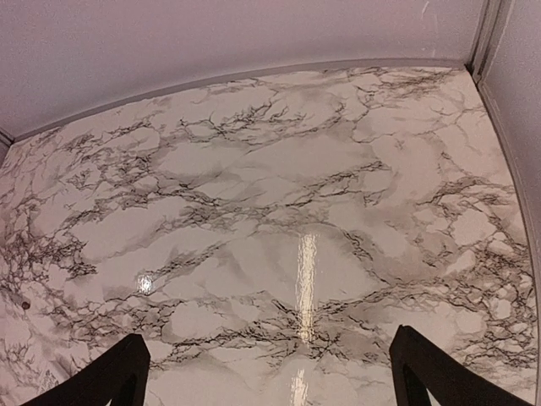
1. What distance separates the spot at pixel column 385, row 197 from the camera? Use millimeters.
~308 millimeters.
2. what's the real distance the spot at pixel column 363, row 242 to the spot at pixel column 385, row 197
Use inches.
~2.3 inches.
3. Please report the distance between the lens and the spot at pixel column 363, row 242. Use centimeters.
~29.4 centimeters.
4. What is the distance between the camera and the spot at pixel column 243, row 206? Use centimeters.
~34.7 centimeters.
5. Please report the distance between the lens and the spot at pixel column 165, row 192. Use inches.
~15.2 inches.
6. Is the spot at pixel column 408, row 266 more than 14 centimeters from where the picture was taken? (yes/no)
Yes.
